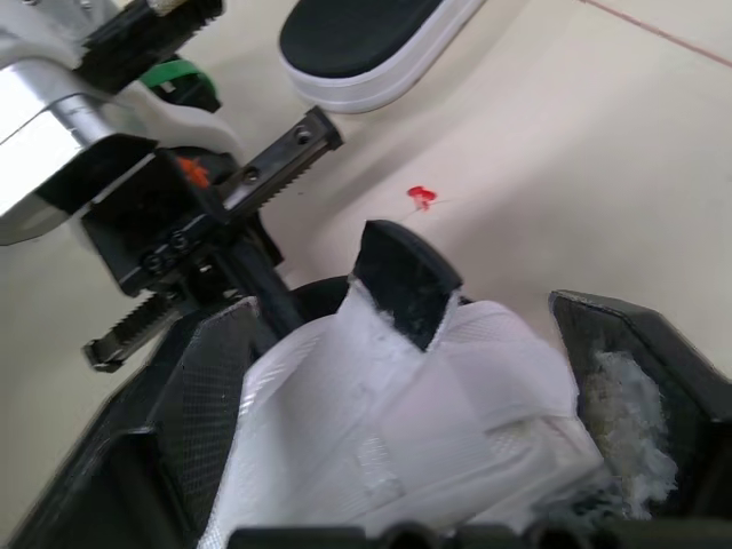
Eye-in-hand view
[INFO] real distance pixel (587, 476) to pixel (355, 503) (cm): 4.4
[INFO] nearest pick (pixel (373, 467), pixel (124, 182)): pixel (373, 467)
[INFO] camera depth of pixel (388, 357) (cm): 10.1
